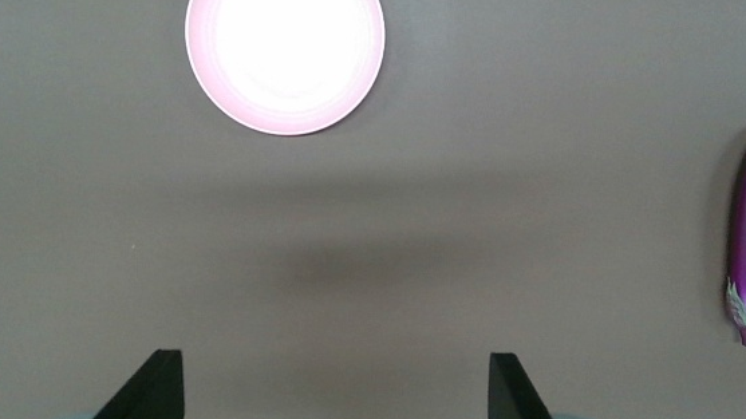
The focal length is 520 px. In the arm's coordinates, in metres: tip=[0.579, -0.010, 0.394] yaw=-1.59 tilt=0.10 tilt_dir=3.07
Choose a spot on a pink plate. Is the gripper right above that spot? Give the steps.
Pink plate: pixel (284, 26)
Going straight down, the gripper lands at: (363, 154)
Offset right in the picture ≈ -0.077 m
Offset up in the picture ≈ 0.135 m
Picture right, in the arm's axes = (cos(yaw), sin(yaw)) = (cos(-1.59), sin(-1.59)) = (-0.019, -1.000)
Picture up, in the arm's axes = (-sin(yaw), cos(yaw)) = (1.000, -0.019)
Move = offset right * picture right + offset up * picture up = -0.077 * (-0.019, -1.000) + 0.135 * (1.000, -0.019) = (0.136, 0.074) m
Goal = tip + move = (0.579, -0.010) + (0.136, 0.074) = (0.715, 0.064) m
Length of the move = sqrt(0.136^2 + 0.074^2) = 0.155 m
Lined up (within 0.02 m)? 0.155 >= 0.02, so no
